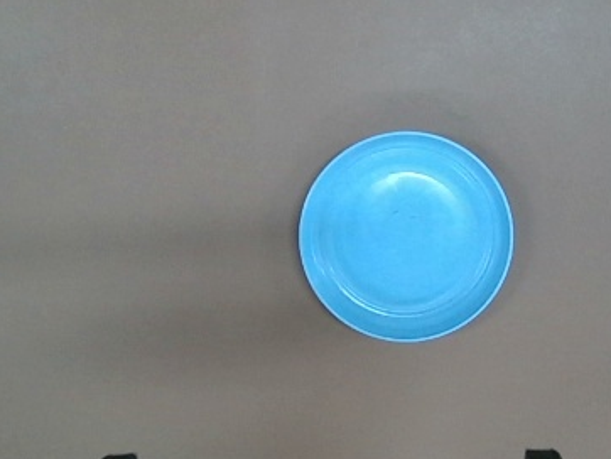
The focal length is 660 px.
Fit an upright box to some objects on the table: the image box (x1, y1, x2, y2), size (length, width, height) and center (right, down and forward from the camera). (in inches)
1. blue plate: [299, 132, 513, 343]; [7.5, 7.5, 0.8]; [3.7, 0.3, 23.9] in

